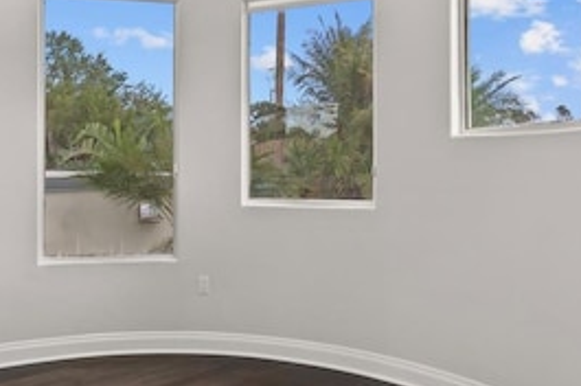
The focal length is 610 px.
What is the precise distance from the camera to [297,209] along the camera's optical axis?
3.71 metres

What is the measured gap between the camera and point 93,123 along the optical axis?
12.5 feet

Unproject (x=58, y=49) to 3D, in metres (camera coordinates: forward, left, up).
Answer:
(3.70, 1.47, 0.90)

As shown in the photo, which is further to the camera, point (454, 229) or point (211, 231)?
point (211, 231)

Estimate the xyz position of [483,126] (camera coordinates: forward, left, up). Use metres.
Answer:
(3.10, -0.94, 0.33)

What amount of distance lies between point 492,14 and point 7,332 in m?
3.20

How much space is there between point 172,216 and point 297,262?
0.89m

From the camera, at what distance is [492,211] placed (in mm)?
2964

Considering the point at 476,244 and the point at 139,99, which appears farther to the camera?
the point at 139,99

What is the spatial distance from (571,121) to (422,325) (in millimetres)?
1282

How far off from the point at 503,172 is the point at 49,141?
2630 millimetres

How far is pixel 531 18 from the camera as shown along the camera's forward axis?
9.42 feet

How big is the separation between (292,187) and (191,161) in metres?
0.68

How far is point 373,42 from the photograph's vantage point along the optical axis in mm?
3521

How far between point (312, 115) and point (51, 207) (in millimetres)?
1736

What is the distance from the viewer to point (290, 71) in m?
3.83

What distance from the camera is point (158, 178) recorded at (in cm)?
393

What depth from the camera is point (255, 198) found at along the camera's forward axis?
12.7ft

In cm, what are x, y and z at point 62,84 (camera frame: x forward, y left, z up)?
(373, 145, 69)

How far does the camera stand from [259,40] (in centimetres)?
387
